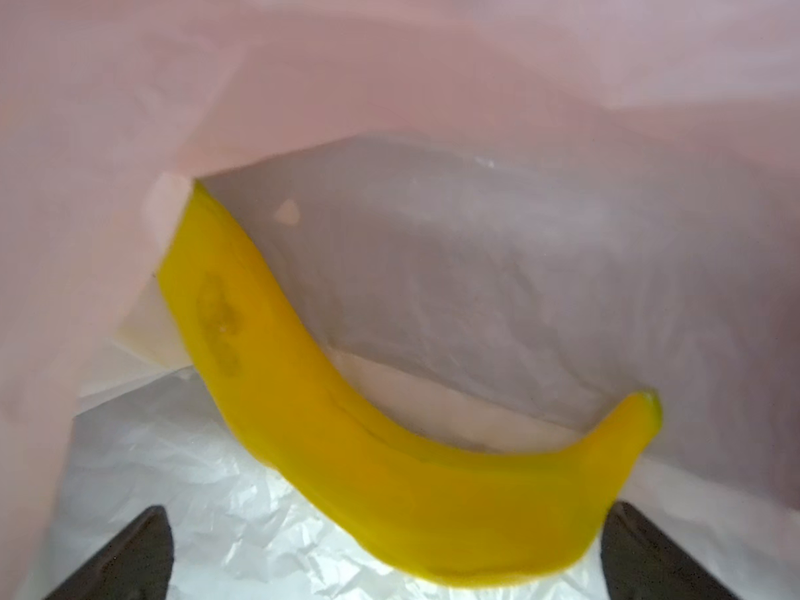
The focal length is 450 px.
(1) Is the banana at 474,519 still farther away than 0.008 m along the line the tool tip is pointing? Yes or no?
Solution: Yes.
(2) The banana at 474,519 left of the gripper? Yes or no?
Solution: No.
